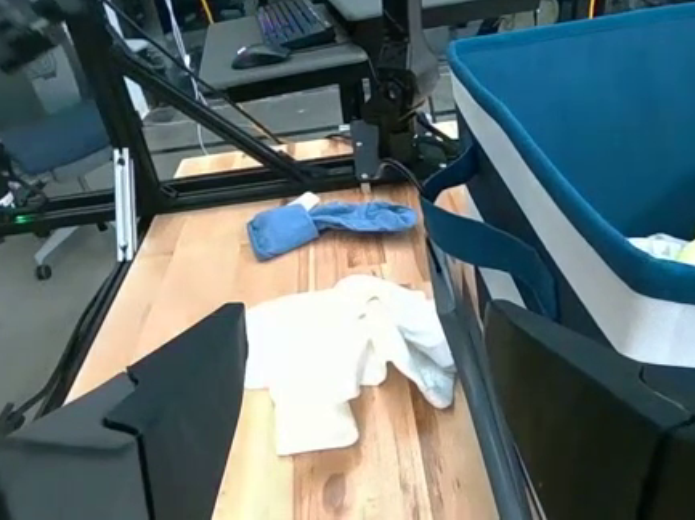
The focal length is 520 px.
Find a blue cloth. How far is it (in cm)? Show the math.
Location: (288, 225)
Opposite edges: (249, 238), (402, 205)
Size in pixels = sqrt((402 - 249)^2 + (238 - 205)^2) = 157 px
Real size: about 20.2 cm
Depth = focal length * real size / size in pixels = 520 * 20.2 / 157 = 66.9 cm
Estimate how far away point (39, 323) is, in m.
2.305
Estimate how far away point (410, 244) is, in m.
0.629
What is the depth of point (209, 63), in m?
1.315
